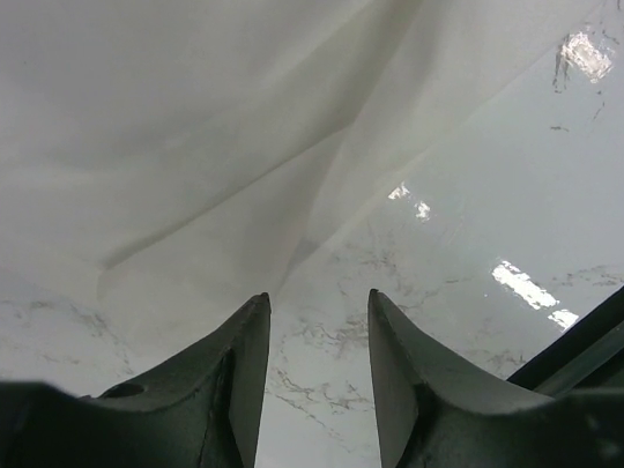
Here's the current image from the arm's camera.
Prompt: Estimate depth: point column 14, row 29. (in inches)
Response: 5.6in or so.

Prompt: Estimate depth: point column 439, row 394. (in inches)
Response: 2.6in or so.

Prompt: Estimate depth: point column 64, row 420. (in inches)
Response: 1.5in or so.

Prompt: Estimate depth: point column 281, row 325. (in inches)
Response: 7.8in or so.

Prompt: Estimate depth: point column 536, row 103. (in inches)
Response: 6.2in or so.

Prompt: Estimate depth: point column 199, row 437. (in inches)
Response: 2.5in or so.

